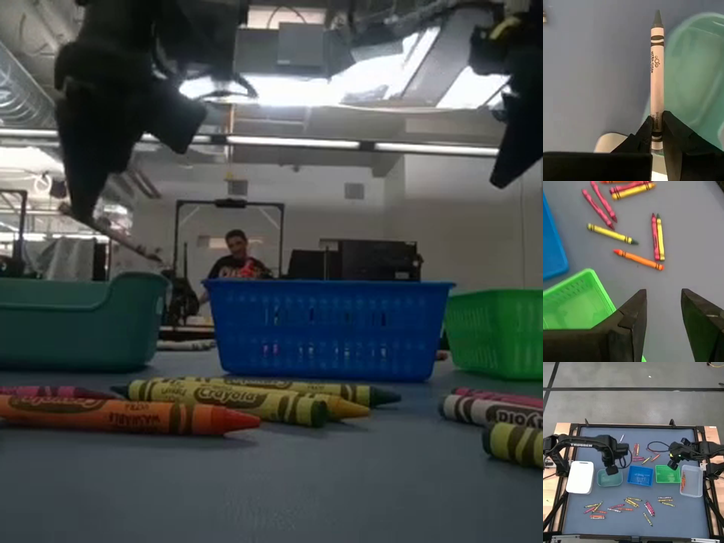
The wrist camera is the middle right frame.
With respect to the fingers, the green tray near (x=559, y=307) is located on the left.
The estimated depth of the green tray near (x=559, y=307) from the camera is 24.7 centimeters.
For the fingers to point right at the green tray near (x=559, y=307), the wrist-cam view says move down.
